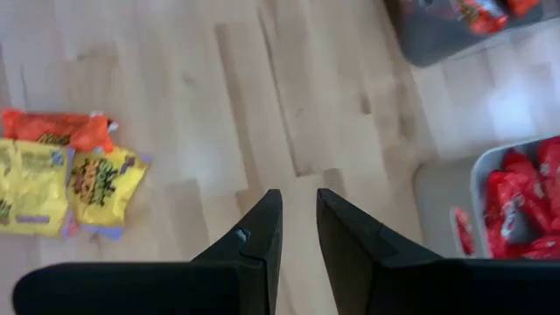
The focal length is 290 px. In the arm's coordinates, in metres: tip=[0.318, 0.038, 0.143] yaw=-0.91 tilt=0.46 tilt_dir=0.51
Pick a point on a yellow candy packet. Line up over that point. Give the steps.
Yellow candy packet: pixel (36, 163)
Going straight down, the gripper lands at: (278, 192)
Gap right in the picture ~ -0.194 m
Gap up in the picture ~ 0.023 m
Picture right, in the arm's axes = (cos(yaw), sin(yaw)) = (cos(-0.91), sin(-0.91)) = (0.614, -0.790)
Picture up, in the arm's axes = (-sin(yaw), cos(yaw)) = (0.790, 0.614)
Move = gap right * picture right + gap up * picture up = -0.194 * (0.614, -0.790) + 0.023 * (0.790, 0.614) = (-0.101, 0.167) m
New position = tip + move = (0.318, 0.038) + (-0.101, 0.167) = (0.217, 0.205) m
Distance to move = sqrt((-0.101)**2 + 0.167**2) = 0.195 m
Lined up already (within 0.02 m)? 0.195 >= 0.02, so no
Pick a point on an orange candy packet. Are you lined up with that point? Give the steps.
Orange candy packet: pixel (76, 130)
Going straight down, the gripper lands at: (278, 192)
Gap right in the picture ~ -0.161 m
Gap up in the picture ~ 0.048 m
Picture right, in the arm's axes = (cos(yaw), sin(yaw)) = (cos(-0.91), sin(-0.91)) = (0.614, -0.790)
Picture up, in the arm's axes = (-sin(yaw), cos(yaw)) = (0.790, 0.614)
Move = gap right * picture right + gap up * picture up = -0.161 * (0.614, -0.790) + 0.048 * (0.790, 0.614) = (-0.061, 0.157) m
New position = tip + move = (0.318, 0.038) + (-0.061, 0.157) = (0.257, 0.195) m
Distance to move = sqrt((-0.061)**2 + 0.157**2) = 0.168 m
Lined up (within 0.02 m)? 0.168 >= 0.02, so no
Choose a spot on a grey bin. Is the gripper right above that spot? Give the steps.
Grey bin: pixel (450, 182)
Going straight down, the gripper lands at: (278, 192)
Gap right in the picture ~ 0.132 m
Gap up in the picture ~ 0.009 m
Picture right, in the arm's axes = (cos(yaw), sin(yaw)) = (cos(-0.91), sin(-0.91)) = (0.614, -0.790)
Picture up, in the arm's axes = (-sin(yaw), cos(yaw)) = (0.790, 0.614)
Move = gap right * picture right + gap up * picture up = 0.132 * (0.614, -0.790) + 0.009 * (0.790, 0.614) = (0.088, -0.099) m
New position = tip + move = (0.318, 0.038) + (0.088, -0.099) = (0.406, -0.061) m
Distance to move = sqrt(0.088**2 + (-0.099)**2) = 0.132 m
Lined up (within 0.02 m)? 0.132 >= 0.02, so no
